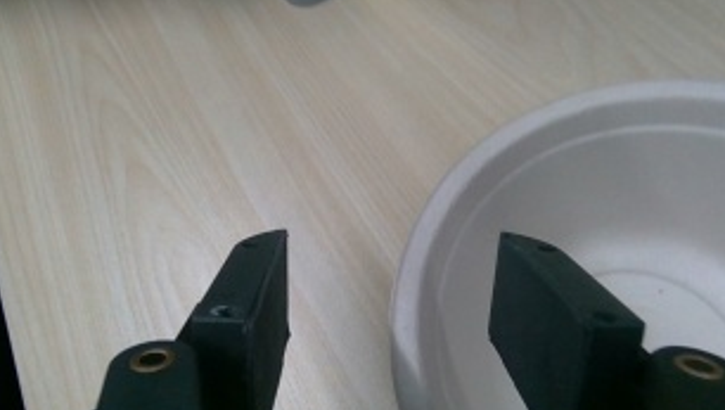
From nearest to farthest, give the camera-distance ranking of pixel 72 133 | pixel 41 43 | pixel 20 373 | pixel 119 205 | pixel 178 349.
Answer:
pixel 178 349
pixel 20 373
pixel 119 205
pixel 72 133
pixel 41 43

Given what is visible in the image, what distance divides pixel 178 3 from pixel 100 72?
5.2 centimetres

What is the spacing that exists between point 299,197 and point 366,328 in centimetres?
5.7

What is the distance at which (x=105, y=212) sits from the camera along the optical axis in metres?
0.206

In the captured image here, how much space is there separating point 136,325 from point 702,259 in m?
0.188

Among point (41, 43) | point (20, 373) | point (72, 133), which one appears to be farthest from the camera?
point (41, 43)

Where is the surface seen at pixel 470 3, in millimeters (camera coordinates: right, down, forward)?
(46, -86, 226)

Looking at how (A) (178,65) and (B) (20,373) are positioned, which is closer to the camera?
(B) (20,373)

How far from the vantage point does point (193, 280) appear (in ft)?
0.607

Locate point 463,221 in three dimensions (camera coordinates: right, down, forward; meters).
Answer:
(0.027, 0.005, 0.138)

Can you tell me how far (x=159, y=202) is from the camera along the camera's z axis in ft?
0.669

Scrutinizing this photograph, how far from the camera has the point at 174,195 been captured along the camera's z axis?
0.671 feet

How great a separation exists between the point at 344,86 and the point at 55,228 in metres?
0.133

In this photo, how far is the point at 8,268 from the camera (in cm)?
20.0

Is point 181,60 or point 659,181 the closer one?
point 659,181

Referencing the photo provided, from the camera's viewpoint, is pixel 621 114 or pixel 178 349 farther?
pixel 621 114

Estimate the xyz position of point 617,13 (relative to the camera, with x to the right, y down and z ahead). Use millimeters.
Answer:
(100, -75, 211)

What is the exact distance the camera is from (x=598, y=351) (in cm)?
6.9

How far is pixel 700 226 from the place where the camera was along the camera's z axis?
0.525 ft

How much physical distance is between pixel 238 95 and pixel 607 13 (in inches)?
6.06

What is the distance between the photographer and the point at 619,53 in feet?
0.660

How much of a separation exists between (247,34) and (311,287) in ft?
0.426

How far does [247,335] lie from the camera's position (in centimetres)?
7.0
